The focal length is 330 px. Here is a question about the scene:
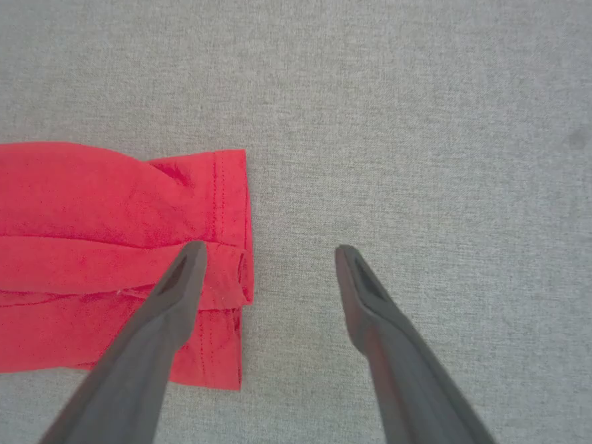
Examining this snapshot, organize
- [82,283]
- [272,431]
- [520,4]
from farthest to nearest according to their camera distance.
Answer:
[520,4], [272,431], [82,283]

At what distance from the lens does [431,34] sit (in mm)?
197

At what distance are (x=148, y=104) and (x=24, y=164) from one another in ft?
0.254

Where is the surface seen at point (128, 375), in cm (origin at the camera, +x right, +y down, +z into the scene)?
(-3.2, 3.0, 6.0)

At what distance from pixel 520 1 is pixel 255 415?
0.284 m

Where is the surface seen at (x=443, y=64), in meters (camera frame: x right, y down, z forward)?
(0.083, -0.089, 0.194)

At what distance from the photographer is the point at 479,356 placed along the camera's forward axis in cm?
17.8

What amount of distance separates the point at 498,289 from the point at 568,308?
37mm

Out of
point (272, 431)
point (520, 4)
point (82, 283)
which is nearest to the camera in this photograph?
point (82, 283)

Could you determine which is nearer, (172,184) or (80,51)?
(172,184)

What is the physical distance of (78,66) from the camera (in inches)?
7.54

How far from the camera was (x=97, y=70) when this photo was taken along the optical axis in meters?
0.191

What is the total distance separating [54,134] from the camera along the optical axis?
18.4cm

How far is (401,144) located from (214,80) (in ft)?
0.370

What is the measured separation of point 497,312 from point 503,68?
0.135m

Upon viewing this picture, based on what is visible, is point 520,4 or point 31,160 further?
point 520,4

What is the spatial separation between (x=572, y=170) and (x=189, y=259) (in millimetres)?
207

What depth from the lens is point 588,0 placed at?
207 mm

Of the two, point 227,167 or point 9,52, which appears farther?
point 9,52

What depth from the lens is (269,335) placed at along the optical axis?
177 millimetres

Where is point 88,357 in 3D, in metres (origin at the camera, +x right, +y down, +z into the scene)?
(-0.112, 0.074, 0.166)

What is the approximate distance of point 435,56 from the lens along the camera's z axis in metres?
0.195

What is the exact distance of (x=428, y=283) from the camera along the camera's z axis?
180 millimetres
